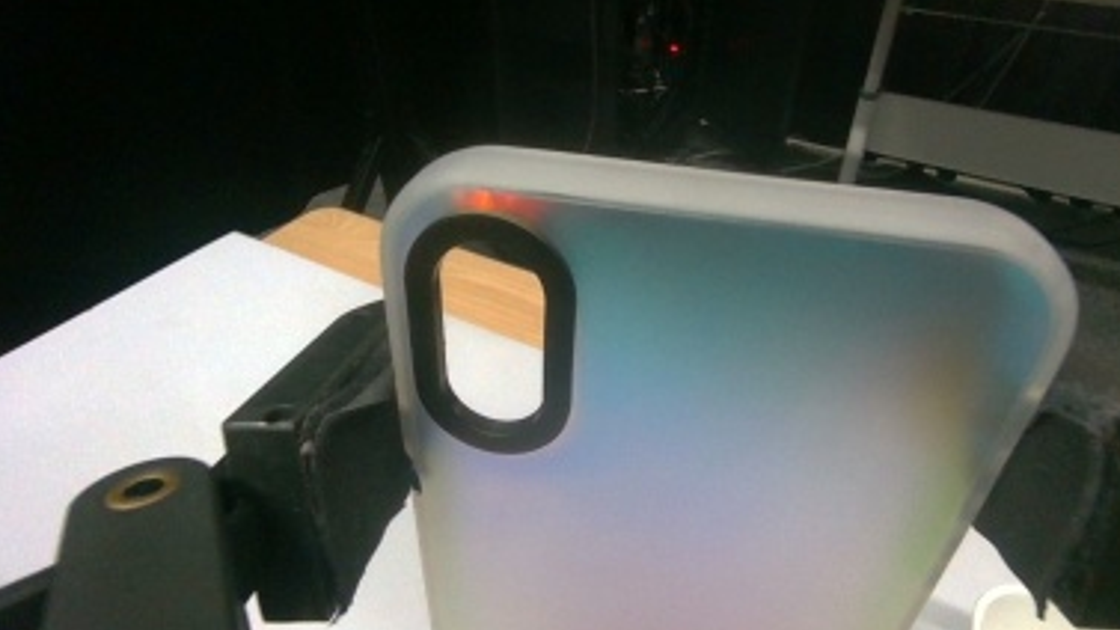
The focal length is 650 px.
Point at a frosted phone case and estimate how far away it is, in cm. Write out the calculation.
Pixel: (735, 435)
Opposite edges: (399, 401), (1038, 401)
Apparent size = 1038 − 399 = 639 px
Actual size ≈ 6.9 cm
Depth = focal length × actual size / apparent size = 650 × 6.9 / 639 = 7.0 cm
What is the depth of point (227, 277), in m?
0.515
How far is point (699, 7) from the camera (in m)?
1.902
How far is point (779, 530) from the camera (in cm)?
7.9
